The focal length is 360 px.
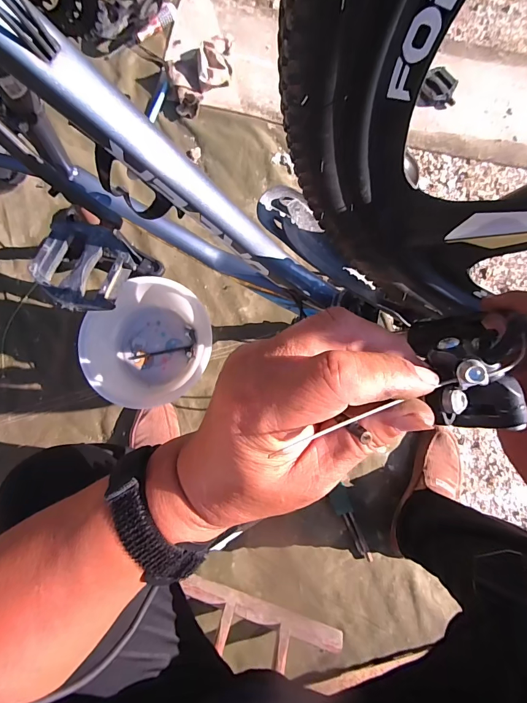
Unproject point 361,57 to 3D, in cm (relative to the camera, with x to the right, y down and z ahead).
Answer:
(4.7, -14.0, 17.1)

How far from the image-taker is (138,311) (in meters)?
0.759

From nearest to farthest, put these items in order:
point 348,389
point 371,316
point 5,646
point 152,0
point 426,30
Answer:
point 348,389, point 426,30, point 5,646, point 371,316, point 152,0

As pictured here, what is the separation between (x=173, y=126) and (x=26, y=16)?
1.959 feet

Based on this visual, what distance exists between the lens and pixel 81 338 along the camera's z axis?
2.277 feet

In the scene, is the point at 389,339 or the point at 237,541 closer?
the point at 389,339

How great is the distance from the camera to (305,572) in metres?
0.704

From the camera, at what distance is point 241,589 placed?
0.709 meters

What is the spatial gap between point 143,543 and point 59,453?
177 millimetres

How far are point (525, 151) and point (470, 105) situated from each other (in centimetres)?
16.0

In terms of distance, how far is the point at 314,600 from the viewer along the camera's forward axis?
0.691 m

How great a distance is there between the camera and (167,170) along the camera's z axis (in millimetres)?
376

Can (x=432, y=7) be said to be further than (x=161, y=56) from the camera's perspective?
No

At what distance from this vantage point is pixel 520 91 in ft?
2.712

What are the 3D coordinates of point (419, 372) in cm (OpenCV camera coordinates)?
(6.4, 0.8, 15.0)

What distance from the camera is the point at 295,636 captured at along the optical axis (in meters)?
0.665

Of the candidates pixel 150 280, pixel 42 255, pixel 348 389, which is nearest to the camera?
pixel 348 389

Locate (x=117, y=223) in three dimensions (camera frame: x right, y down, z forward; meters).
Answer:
(-0.147, -0.129, 0.367)

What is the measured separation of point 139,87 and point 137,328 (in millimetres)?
555

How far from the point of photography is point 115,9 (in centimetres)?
82.0

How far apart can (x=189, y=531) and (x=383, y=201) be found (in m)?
0.258

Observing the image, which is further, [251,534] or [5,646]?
[251,534]

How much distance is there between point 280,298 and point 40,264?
341 millimetres
